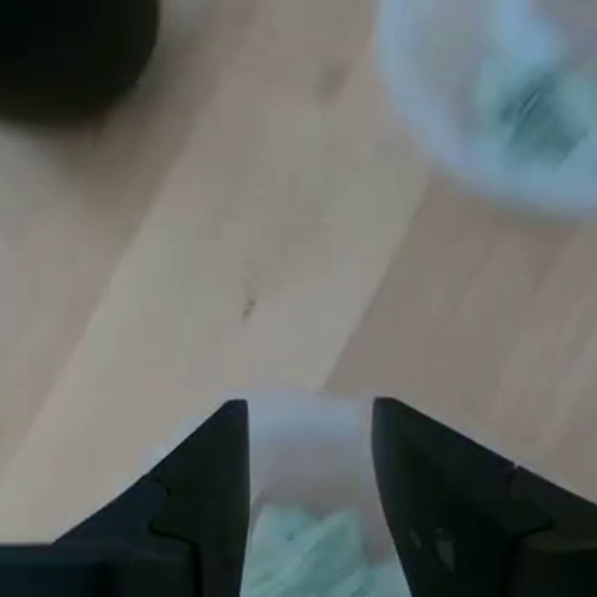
| TCP lateral offset to the pale green Truvia sachet at pixel column 313, row 583 | 0.8 cm to the right |
| Image-frame vertical shift to point the jaws at the pale green Truvia sachet at pixel column 313, row 583 | down |
